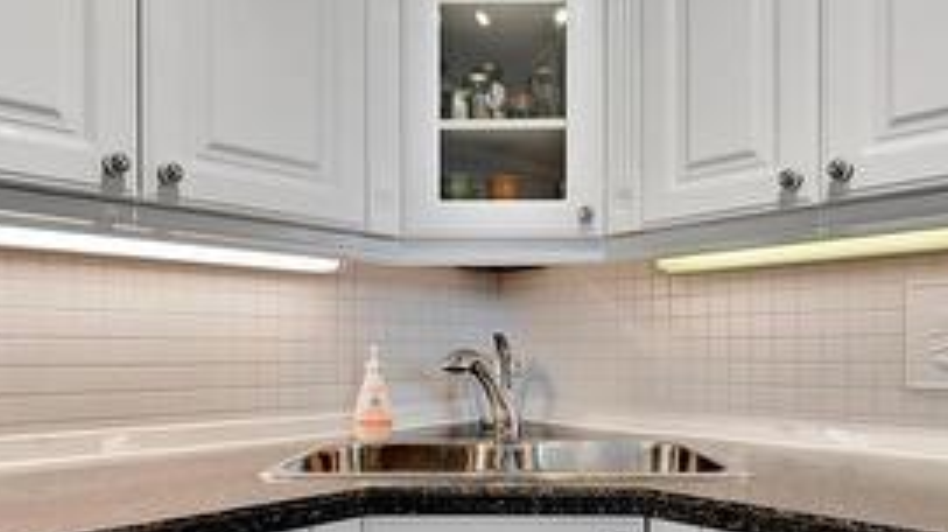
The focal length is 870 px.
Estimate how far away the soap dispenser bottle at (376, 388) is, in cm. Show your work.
Edges: (373, 345), (373, 442)
Real span ≈ 20.3 cm
Apparent span = 442 - 345 = 97 px
Depth = focal length × real span / apparent span = 870 × 20.3 / 97 = 182.1 cm
